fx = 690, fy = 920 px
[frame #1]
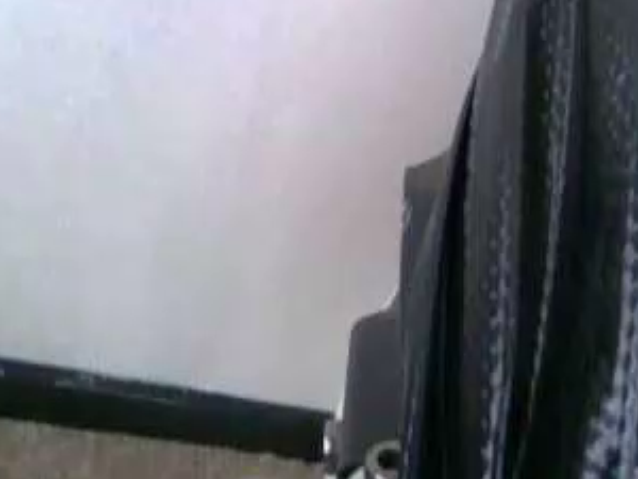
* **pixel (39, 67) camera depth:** 364 millimeters
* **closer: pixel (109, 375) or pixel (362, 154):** pixel (362, 154)
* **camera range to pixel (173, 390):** 529 millimeters
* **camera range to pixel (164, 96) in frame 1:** 373 millimeters
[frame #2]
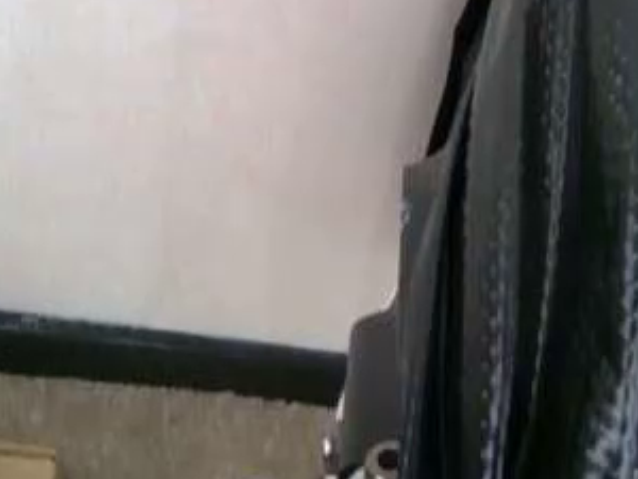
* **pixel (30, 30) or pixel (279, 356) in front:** pixel (30, 30)
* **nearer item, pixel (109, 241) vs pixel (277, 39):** pixel (277, 39)
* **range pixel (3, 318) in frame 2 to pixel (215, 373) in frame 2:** 153 millimeters
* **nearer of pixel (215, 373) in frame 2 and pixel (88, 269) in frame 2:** pixel (88, 269) in frame 2
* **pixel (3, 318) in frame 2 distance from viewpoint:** 507 millimeters
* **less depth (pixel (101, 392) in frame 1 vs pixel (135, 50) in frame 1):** pixel (135, 50) in frame 1
